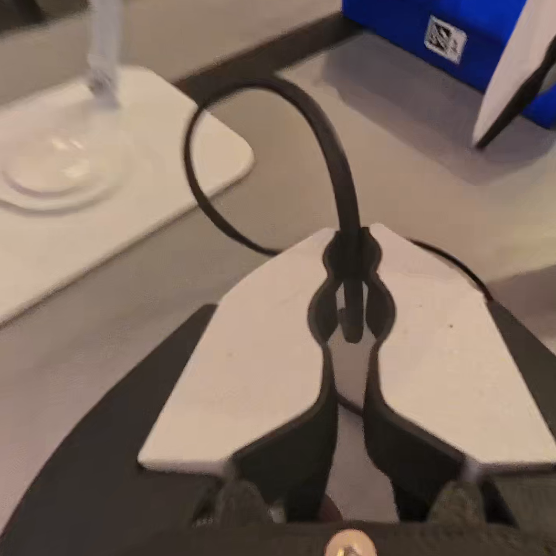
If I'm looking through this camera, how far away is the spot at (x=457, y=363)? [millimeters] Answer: 75 mm
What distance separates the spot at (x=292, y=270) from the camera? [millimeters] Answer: 105 mm
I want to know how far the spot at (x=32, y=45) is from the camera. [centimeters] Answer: 41.7 cm
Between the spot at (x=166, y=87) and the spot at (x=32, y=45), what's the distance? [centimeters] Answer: 13.4 cm
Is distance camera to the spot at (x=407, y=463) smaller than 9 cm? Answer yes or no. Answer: yes
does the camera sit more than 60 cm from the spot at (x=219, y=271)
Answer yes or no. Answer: no
